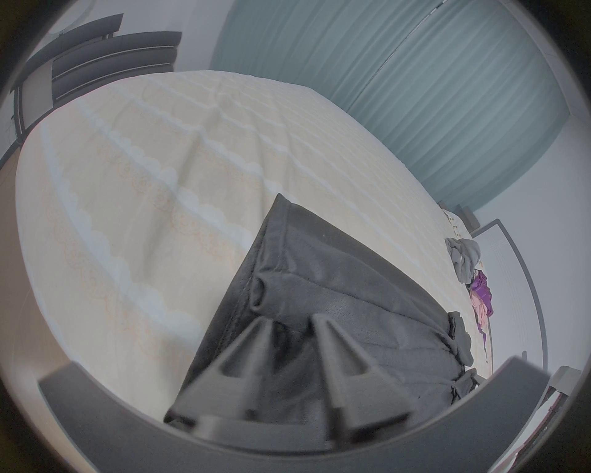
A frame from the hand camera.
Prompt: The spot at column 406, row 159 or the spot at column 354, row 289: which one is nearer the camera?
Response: The spot at column 354, row 289

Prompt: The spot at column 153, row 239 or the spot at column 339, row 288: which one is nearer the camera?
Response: The spot at column 153, row 239

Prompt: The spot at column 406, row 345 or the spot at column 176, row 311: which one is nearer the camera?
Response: The spot at column 176, row 311

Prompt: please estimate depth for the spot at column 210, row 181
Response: 0.134 m

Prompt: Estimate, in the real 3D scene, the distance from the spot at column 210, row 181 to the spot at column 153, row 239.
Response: 0.073 m

